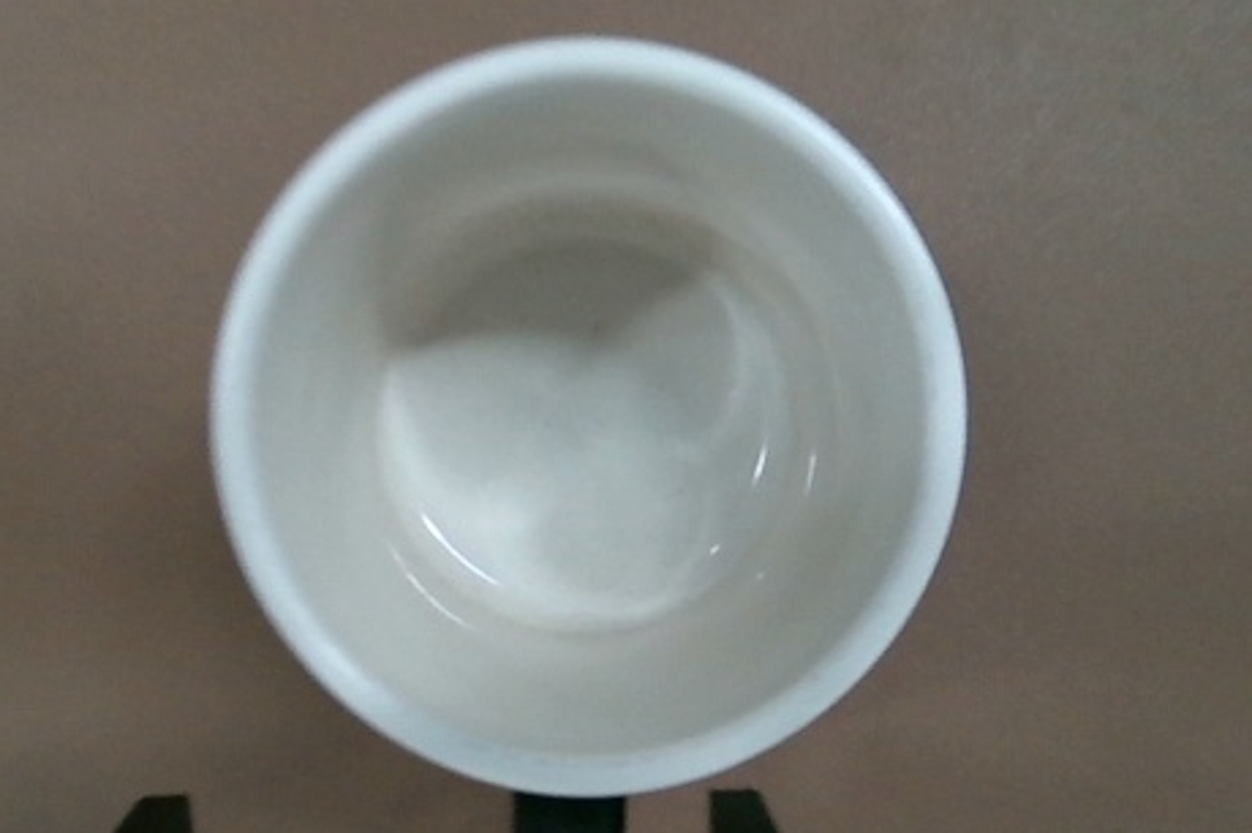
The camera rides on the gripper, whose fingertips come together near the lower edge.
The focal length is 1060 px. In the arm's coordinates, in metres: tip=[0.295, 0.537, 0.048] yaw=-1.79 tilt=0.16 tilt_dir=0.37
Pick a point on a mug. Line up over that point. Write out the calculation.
Mug: pixel (589, 406)
Where the gripper would land: (487, 738)
Gap right in the image ≈ 0.022 m
Gap up in the image ≈ 0.066 m
Image right, in the arm's axes = (cos(yaw), sin(yaw)) = (cos(-1.79), sin(-1.79)) = (-0.217, -0.976)
Image up, in the arm's axes = (-sin(yaw), cos(yaw)) = (0.976, -0.217)
Move = gap right · image right + gap up · image up = 0.022 · (-0.217, -0.976) + 0.066 · (0.976, -0.217) = (0.060, -0.036) m
New position = tip + move = (0.295, 0.537) + (0.060, -0.036) = (0.355, 0.501) m
Length of the move = √(0.060² + (-0.036)²) = 0.070 m
Lined up to begin with (within 0.02 m)? 0.070 ≥ 0.02, so no
